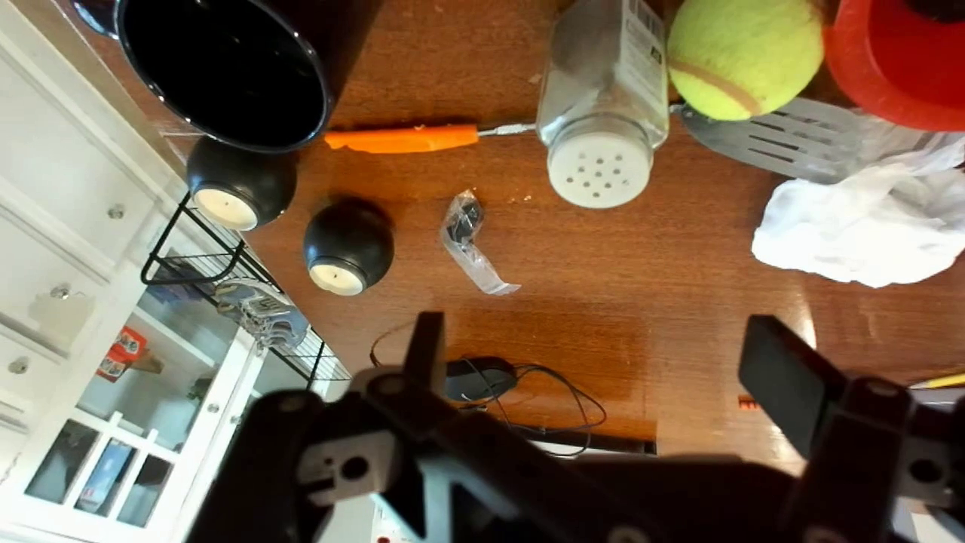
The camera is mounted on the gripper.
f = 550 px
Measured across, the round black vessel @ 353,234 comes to 0.065 m.
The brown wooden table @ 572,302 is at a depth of 0.496 m.
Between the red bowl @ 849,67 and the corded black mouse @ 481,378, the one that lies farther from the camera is the corded black mouse.
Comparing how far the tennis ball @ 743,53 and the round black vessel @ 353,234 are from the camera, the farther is the round black vessel.
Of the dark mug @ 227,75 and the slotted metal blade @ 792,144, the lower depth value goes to the dark mug.
